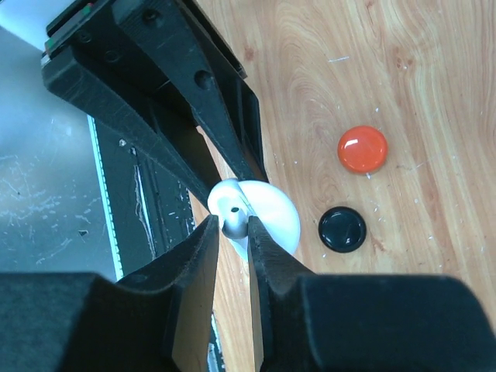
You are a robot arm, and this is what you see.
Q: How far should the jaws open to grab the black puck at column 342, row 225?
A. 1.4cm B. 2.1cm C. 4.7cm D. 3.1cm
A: C
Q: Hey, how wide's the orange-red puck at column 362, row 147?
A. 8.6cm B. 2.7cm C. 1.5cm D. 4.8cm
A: D
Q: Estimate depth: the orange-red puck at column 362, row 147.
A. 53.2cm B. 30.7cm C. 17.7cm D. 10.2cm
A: B
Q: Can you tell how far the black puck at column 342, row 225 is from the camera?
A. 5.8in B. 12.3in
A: B
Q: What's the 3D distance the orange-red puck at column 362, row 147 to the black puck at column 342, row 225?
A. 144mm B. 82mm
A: B
